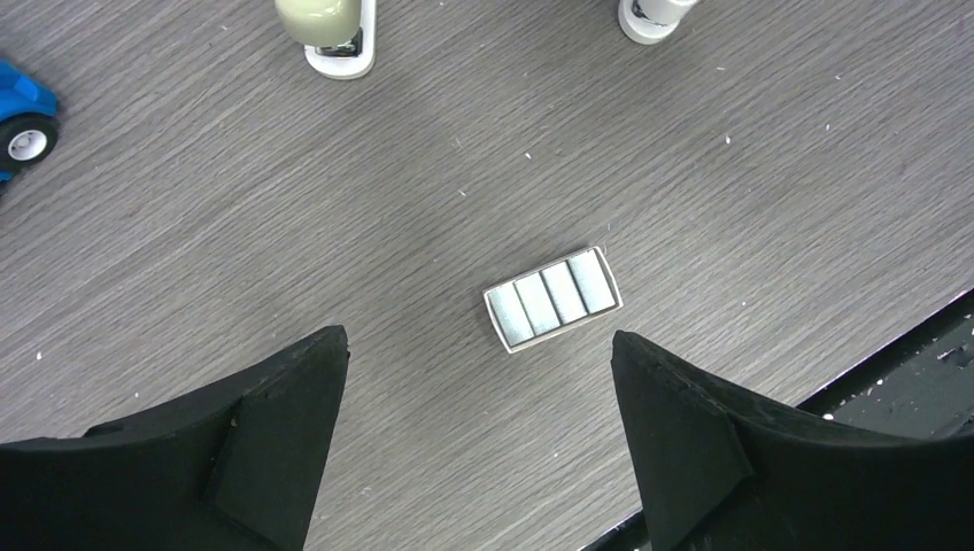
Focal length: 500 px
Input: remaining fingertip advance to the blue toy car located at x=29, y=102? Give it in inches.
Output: Approx. 3.9 in
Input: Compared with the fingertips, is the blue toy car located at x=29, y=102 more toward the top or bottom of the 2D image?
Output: Top
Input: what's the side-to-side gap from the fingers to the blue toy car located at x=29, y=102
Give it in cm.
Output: Left: 17.9 cm
